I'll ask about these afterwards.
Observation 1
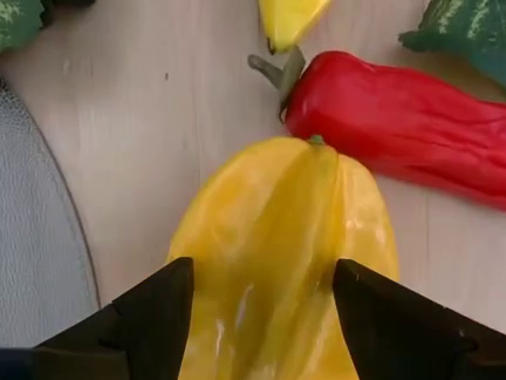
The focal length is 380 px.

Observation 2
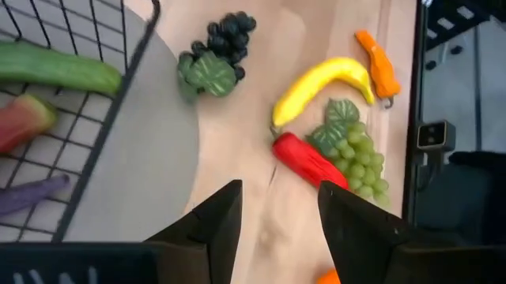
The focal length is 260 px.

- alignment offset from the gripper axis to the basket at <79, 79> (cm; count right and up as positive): [-18.5, +3.1]
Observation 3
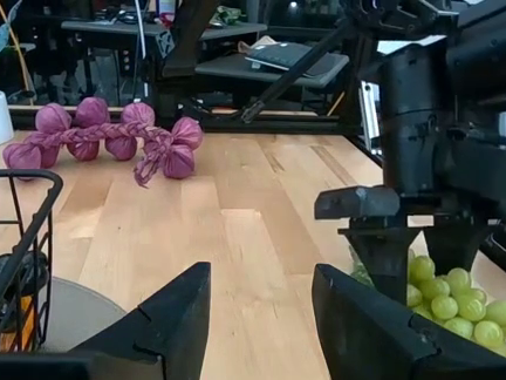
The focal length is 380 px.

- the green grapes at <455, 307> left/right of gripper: right
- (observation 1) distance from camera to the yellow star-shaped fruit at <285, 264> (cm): 10.6
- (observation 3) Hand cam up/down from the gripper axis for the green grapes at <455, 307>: down
